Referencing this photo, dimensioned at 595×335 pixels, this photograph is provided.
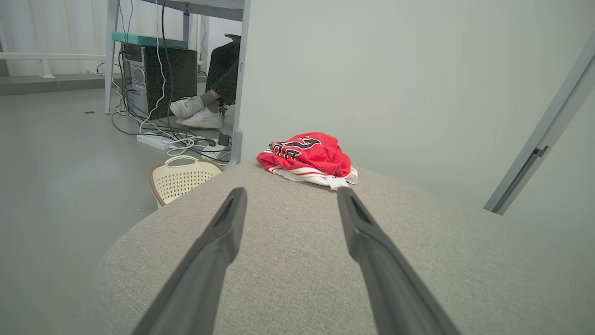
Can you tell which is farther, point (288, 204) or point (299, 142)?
point (299, 142)

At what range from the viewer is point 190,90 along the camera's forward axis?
5.056 feet

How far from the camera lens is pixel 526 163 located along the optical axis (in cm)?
65.5

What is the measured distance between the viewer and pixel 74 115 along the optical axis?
134.0 cm

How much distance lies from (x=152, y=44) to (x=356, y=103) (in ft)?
3.987

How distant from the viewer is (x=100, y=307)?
201 mm

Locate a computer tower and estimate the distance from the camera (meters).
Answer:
[158,78], 1.369 meters

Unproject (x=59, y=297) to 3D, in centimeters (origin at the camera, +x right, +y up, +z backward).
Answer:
(-52.2, -29.3, -47.1)

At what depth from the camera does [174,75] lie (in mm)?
1410

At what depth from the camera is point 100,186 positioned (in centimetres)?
83.5

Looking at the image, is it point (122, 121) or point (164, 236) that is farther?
point (122, 121)

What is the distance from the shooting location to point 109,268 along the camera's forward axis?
0.230 m

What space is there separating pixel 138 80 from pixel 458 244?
5.418ft

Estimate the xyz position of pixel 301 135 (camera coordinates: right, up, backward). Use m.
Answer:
(0.009, 0.064, -0.541)

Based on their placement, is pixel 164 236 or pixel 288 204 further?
pixel 288 204

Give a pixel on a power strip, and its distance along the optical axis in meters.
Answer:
(155, 141), 1.212 meters

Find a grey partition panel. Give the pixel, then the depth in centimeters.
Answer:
(371, 69), 72.6 centimeters

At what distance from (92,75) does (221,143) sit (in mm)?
1517

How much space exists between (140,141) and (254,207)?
3.822 ft

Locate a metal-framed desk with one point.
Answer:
[204, 6]

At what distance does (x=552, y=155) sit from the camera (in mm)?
622

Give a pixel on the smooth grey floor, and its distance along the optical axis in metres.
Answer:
(56, 153), 0.971 metres
